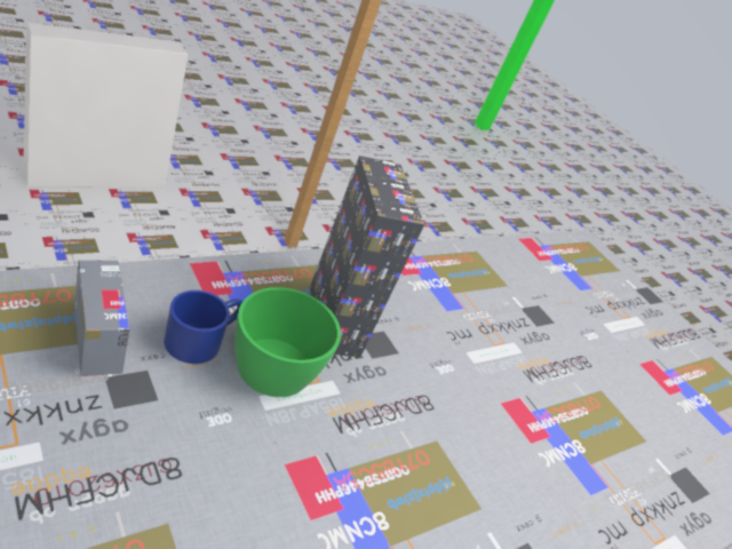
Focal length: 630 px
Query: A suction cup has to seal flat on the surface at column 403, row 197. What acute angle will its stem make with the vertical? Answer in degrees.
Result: 0
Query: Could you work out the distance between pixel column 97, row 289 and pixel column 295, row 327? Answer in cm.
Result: 25.1
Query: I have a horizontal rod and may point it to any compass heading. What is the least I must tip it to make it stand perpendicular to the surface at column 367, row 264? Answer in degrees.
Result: 0
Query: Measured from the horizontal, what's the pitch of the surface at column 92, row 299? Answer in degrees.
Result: 0
